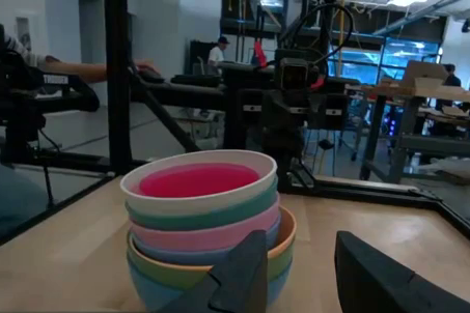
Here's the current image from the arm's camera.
What's the approach-axis offset to the teal bowl at [159, 294] from the fingertips?
Options: 10 centimeters | 4 centimeters | 6 centimeters | 14 centimeters
-> 14 centimeters
What's the straight-line gap from fingertip to the pink bowl at [214, 238]?
Options: 18 centimeters | 12 centimeters | 27 centimeters
-> 18 centimeters
you're the gripper. is the white bowl at [156, 206] less than 10 centimeters from your fingertips?
Options: No | Yes
-> No
How far is the teal bowl at [159, 294] displaced sideways from the gripper fingers?
Options: left 10 centimeters | right 10 centimeters
-> left 10 centimeters
